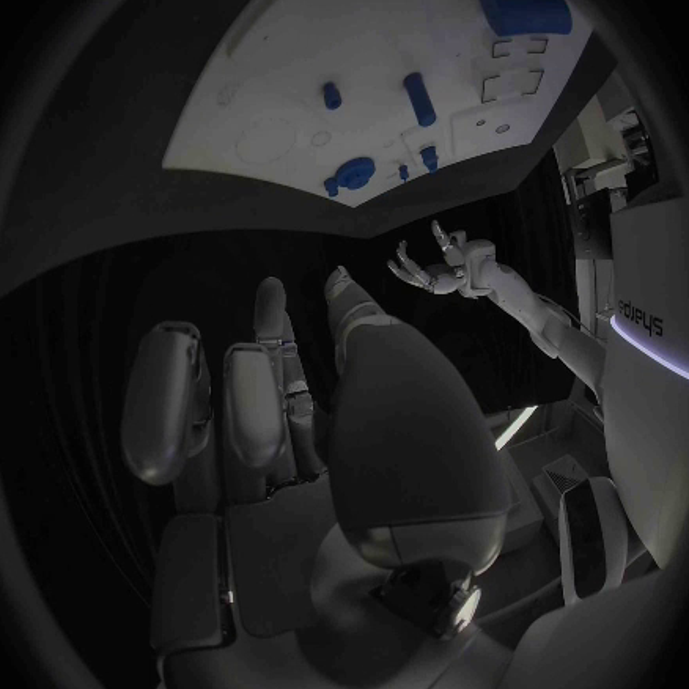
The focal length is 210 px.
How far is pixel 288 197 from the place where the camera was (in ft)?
1.009

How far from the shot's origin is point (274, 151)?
18.5 cm

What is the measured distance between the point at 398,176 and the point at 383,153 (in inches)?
4.01

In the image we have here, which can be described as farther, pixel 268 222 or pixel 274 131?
pixel 268 222

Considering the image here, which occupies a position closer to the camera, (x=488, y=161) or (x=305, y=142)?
(x=305, y=142)

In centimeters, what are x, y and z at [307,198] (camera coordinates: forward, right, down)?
(33.7, -6.2, -20.5)

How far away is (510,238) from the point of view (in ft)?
3.310

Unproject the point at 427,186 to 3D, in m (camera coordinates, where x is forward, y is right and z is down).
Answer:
(0.422, 0.192, -0.292)

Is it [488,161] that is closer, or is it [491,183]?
[488,161]

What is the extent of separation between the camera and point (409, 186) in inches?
15.85

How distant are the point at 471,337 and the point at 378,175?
1.125m

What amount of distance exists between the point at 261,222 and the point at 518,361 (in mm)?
1581

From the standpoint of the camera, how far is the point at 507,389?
1275 mm

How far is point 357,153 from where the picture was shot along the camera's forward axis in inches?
9.49

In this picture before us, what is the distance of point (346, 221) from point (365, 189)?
169mm

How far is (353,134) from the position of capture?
199mm

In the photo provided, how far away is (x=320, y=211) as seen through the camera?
41.4cm

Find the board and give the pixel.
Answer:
(419, 44)
